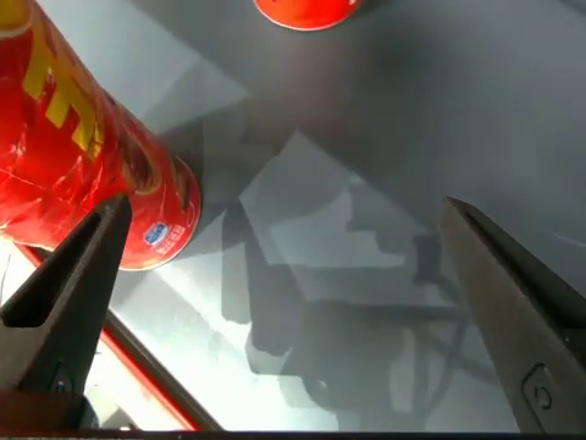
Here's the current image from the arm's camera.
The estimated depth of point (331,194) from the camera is 228 millimeters.
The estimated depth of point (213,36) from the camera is 257 millimeters.
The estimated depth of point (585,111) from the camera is 242 millimeters.
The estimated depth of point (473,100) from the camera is 245 millimeters.
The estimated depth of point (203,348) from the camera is 205 millimeters.
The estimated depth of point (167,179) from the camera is 177 millimeters.
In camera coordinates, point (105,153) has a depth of 124 millimeters.
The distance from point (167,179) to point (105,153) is 53 millimeters.
